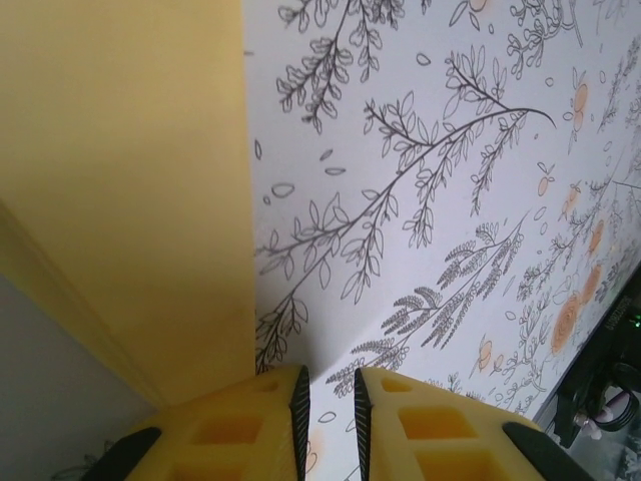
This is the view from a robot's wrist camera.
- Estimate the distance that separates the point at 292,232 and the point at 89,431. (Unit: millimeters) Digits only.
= 50
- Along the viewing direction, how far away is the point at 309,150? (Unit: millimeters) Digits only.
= 80
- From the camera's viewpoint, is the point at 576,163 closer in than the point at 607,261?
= Yes.
